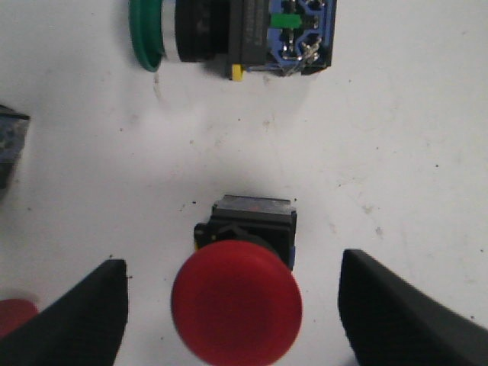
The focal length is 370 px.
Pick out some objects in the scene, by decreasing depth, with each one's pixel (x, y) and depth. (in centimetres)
1. red round object: [14, 313]; 18.6 cm
2. black plastic part: [5, 168]; 18.0 cm
3. black plastic part: [5, 111]; 17.3 cm
4. black plastic part: [232, 217]; 14.5 cm
5. black plastic part: [202, 26]; 14.2 cm
6. green push button switch: [145, 15]; 13.9 cm
7. black plastic part: [249, 24]; 13.9 cm
8. red round object: [235, 303]; 10.6 cm
9. black plastic part: [386, 321]; 8.2 cm
10. black plastic part: [85, 327]; 8.0 cm

